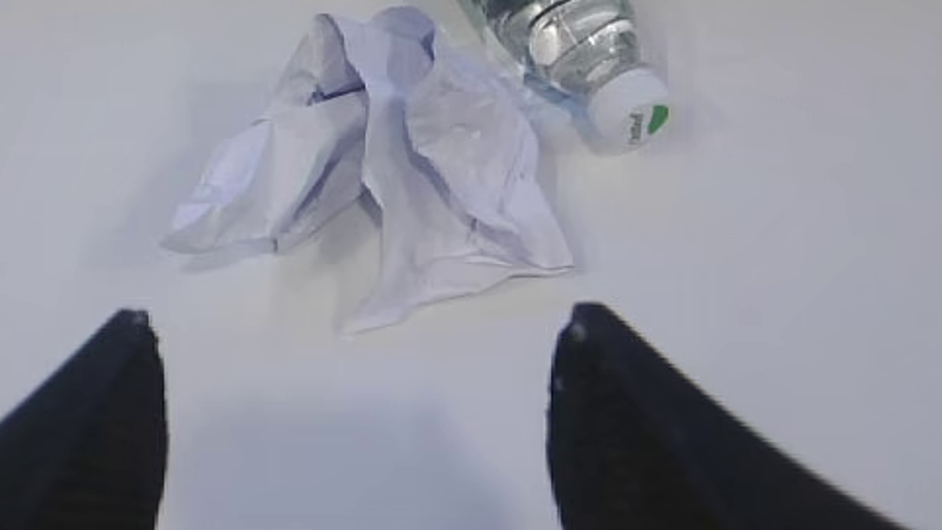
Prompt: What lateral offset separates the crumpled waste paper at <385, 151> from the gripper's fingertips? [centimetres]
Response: 1.8 cm right

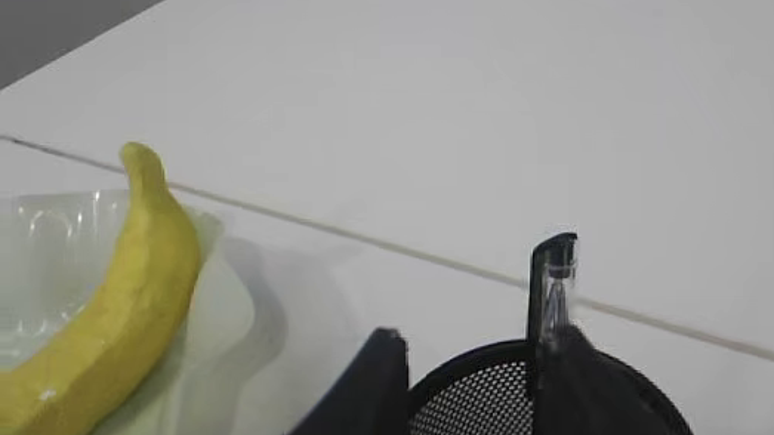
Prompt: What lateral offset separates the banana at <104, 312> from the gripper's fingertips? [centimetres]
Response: 16.0 cm left

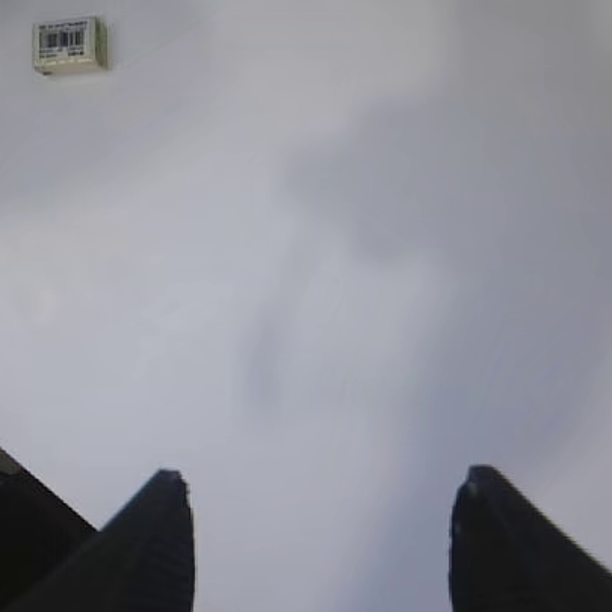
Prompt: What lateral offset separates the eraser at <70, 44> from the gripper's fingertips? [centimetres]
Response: 11.0 cm left

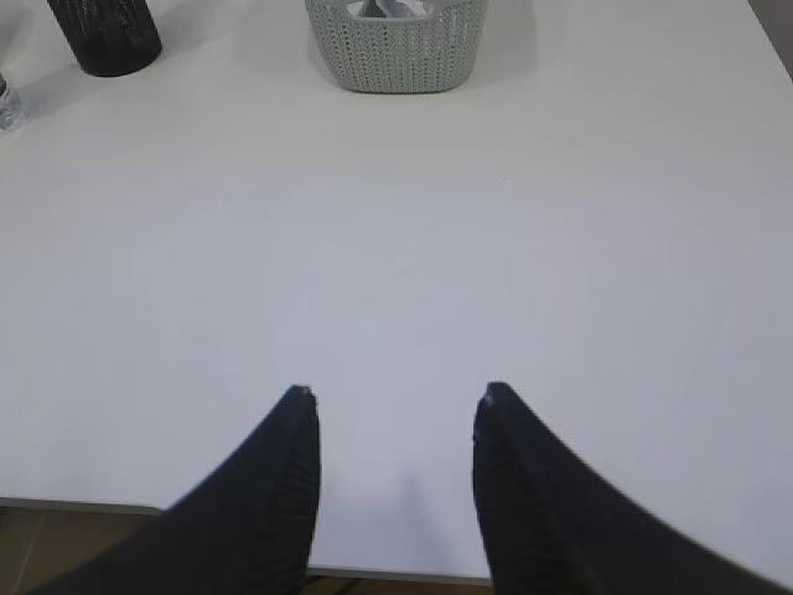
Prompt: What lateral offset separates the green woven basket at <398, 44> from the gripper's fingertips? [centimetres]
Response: 1.2 cm right

